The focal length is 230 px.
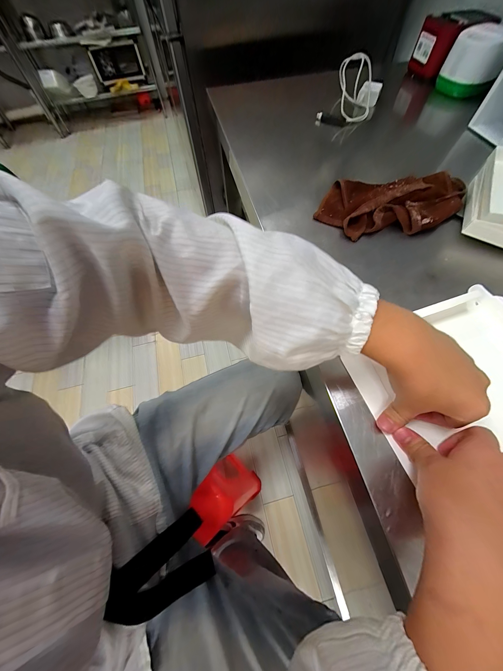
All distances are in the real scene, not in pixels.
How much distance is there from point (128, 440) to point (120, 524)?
0.11 m

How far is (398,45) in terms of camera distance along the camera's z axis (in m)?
0.84

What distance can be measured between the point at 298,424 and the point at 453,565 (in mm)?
920

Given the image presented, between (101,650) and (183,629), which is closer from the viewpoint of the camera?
(101,650)

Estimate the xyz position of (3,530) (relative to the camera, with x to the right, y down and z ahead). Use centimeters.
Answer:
(-16.0, 12.5, 14.8)

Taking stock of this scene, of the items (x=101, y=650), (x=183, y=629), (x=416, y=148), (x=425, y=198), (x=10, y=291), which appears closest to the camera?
(x=10, y=291)

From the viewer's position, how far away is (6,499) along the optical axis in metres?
0.15

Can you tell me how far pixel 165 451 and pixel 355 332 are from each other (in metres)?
0.38

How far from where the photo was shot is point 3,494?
0.492 feet

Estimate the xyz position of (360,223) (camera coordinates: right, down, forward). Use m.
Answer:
(0.183, -0.187, 0.385)

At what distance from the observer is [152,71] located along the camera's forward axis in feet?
6.13

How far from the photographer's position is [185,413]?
0.41 m

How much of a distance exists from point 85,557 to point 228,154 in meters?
1.36

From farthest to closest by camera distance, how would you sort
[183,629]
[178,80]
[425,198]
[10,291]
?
1. [178,80]
2. [425,198]
3. [183,629]
4. [10,291]

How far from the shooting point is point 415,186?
395mm

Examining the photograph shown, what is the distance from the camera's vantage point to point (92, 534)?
0.669 feet

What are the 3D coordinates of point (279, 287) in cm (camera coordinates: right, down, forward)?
(2.1, -3.5, 16.8)

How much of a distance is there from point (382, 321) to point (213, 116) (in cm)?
124.7

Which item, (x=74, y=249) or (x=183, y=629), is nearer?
(x=74, y=249)

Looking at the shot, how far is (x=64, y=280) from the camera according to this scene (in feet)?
0.50

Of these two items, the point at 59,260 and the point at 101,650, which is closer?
the point at 59,260

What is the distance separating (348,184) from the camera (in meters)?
0.42

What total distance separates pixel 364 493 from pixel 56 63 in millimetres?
3144
